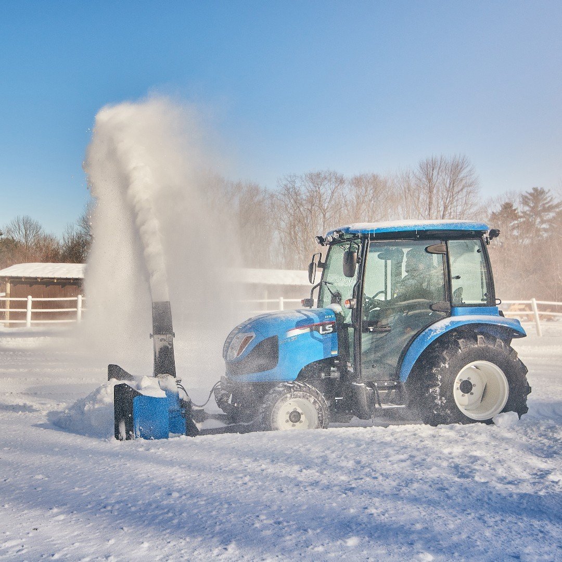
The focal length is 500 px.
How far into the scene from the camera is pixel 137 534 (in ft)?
8.36

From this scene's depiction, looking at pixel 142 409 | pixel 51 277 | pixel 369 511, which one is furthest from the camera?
pixel 51 277

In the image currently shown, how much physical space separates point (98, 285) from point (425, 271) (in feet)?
47.7

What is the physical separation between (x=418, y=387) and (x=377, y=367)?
1.39 feet

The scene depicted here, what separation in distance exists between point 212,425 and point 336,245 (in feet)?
7.70

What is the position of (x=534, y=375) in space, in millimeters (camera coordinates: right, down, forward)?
(4388, 1643, 8695)

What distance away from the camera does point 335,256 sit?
217 inches

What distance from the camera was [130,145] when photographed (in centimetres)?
824

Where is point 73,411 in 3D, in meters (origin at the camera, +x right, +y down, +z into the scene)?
(-2.06, 1.30, 4.99)

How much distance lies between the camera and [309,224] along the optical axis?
41.2 m

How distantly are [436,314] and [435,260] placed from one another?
53 cm

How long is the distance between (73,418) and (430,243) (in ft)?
12.7

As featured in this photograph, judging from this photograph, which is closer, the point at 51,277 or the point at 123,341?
the point at 123,341

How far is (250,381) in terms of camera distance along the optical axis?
4.73 metres

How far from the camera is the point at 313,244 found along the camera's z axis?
40.5 meters

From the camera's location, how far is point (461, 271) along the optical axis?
197 inches

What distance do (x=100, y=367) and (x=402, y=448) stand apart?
329 inches

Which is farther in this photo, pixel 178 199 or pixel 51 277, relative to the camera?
pixel 51 277

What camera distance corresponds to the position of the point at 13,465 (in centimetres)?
363

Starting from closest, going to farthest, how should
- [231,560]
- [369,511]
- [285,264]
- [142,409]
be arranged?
[231,560] < [369,511] < [142,409] < [285,264]

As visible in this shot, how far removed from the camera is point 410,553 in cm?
238

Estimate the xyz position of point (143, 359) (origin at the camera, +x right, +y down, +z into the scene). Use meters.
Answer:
(-3.18, 1.83, 11.66)

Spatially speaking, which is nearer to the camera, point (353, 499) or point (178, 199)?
point (353, 499)
